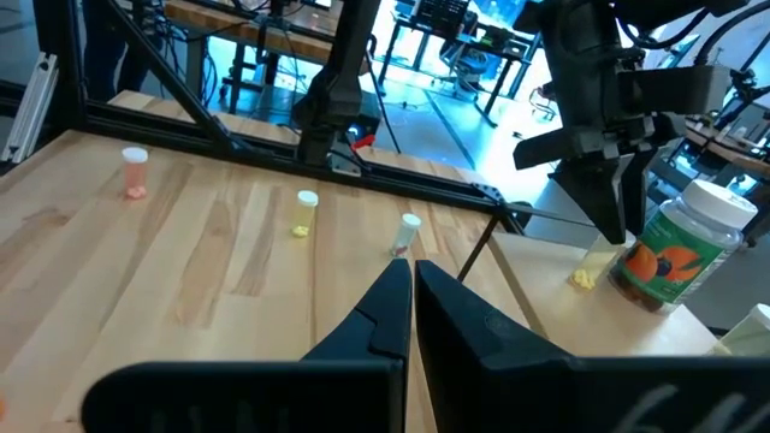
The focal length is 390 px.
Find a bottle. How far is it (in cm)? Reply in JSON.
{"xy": [691, 238], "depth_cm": 31.9}
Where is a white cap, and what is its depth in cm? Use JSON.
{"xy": [706, 197], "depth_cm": 31.3}
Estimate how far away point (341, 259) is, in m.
0.516
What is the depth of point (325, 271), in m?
0.488
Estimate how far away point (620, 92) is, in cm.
29.9
